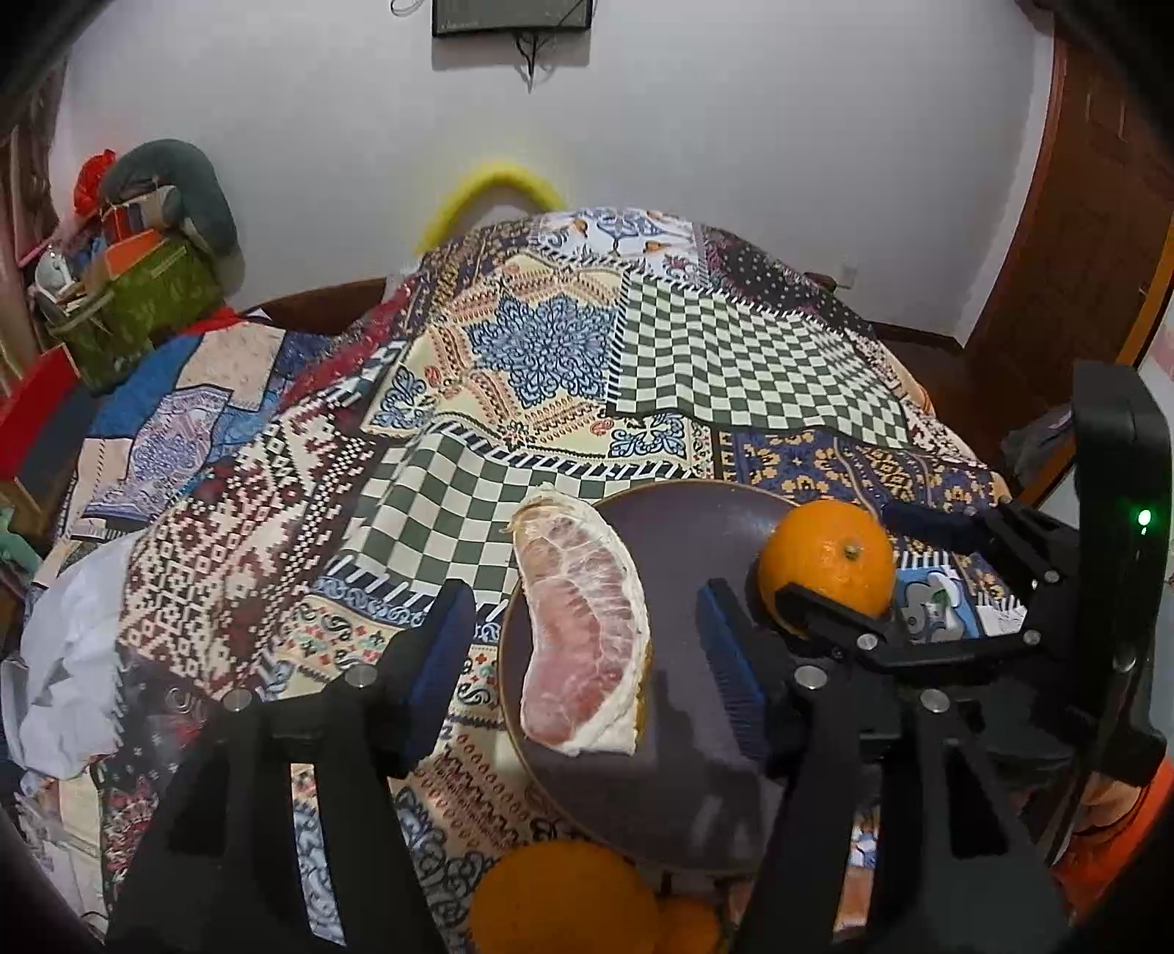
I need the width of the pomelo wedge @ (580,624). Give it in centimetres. 4.8 cm
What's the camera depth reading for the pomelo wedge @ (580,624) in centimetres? 17.3 cm
